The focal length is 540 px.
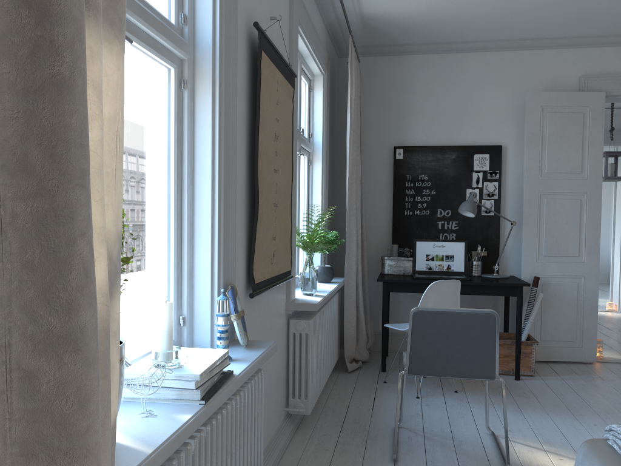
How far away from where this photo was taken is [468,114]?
16.0ft

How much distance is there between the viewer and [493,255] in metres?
4.81

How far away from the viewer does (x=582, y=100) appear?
15.1ft

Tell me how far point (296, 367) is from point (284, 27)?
187cm

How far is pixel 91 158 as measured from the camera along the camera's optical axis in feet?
2.27

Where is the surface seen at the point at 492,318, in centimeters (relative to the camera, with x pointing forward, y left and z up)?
(258, -88, -36)

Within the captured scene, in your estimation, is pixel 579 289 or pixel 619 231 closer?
pixel 579 289

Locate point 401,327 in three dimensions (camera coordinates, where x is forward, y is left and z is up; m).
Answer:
(4.00, -0.68, -0.63)

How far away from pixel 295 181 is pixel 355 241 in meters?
1.28

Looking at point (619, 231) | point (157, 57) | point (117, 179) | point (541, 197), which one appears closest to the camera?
point (117, 179)

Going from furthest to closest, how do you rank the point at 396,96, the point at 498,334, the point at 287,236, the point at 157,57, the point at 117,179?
the point at 396,96 > the point at 287,236 > the point at 498,334 > the point at 157,57 > the point at 117,179

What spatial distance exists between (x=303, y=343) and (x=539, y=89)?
3297 mm

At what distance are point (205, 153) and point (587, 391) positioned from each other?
3432 millimetres

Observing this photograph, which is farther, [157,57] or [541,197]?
[541,197]

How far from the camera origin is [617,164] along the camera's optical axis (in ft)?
19.4

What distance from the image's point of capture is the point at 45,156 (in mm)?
598

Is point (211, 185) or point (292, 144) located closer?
point (211, 185)

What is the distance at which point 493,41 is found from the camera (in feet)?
15.5

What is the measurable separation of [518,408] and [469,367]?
1133mm

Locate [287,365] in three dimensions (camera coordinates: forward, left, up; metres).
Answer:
(3.12, 0.13, -0.71)

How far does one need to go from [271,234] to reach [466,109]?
306 centimetres

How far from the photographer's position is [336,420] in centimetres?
327

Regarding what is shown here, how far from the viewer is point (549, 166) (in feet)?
15.2
